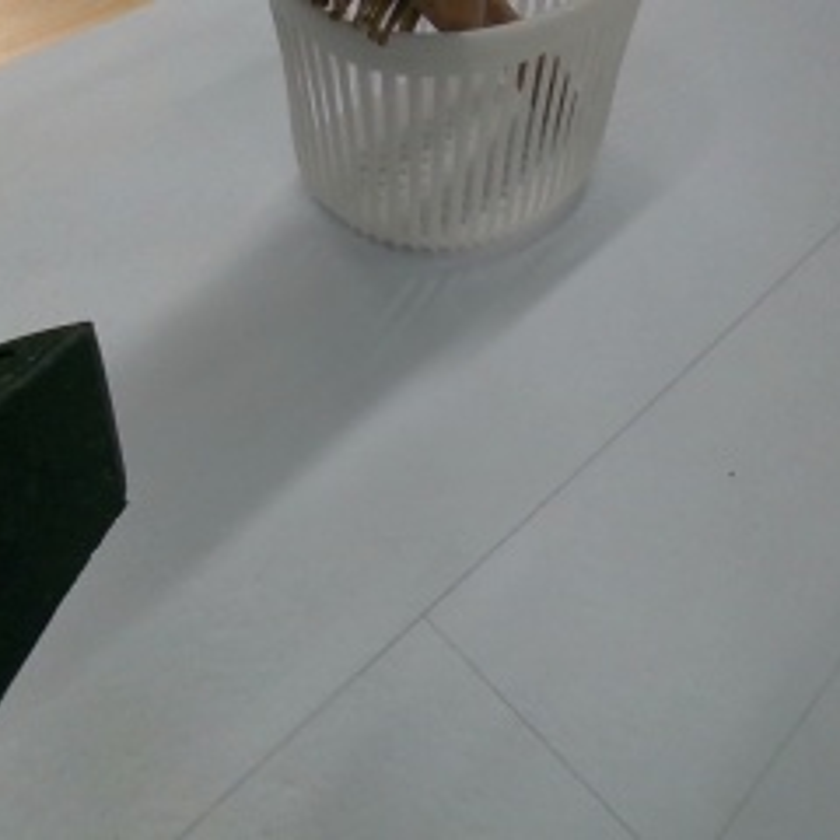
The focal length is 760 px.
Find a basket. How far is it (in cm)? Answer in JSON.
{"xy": [449, 124], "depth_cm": 23.0}
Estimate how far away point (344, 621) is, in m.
0.213
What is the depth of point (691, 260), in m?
0.295
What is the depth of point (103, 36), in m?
0.342
